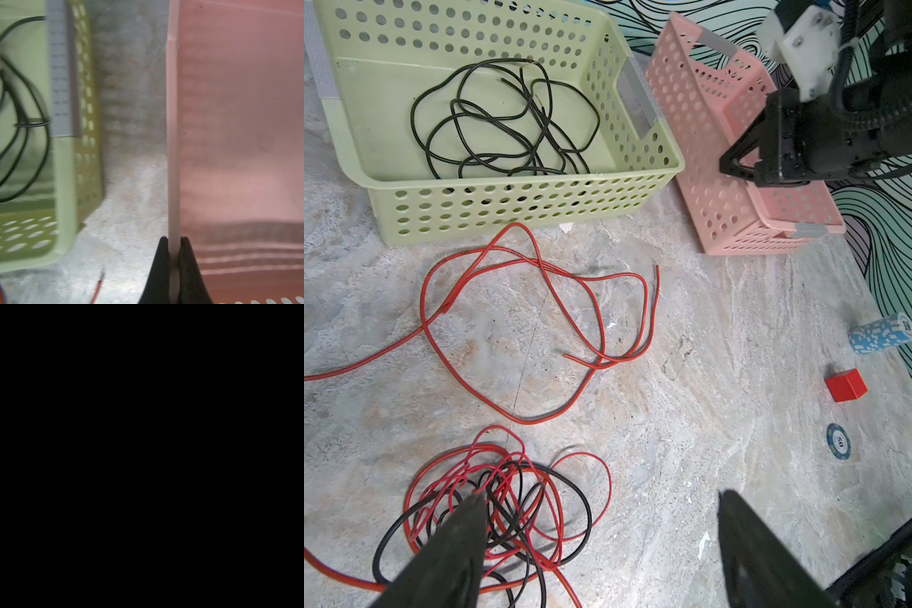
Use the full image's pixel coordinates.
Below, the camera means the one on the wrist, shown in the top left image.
<question>What's the camera depth reading for the pink basket at x=267, y=131?</question>
<answer>0.179 m</answer>
<question>In this wrist-cam shot, is the pink basket at x=267, y=131 on the left or the right side of the fingers?</question>
<answer>right</answer>
<question>Give the vertical distance between the gripper's pointing direction and the pink basket at x=267, y=131 in the hand-mounted camera view.</question>
<answer>up: 0.024 m</answer>
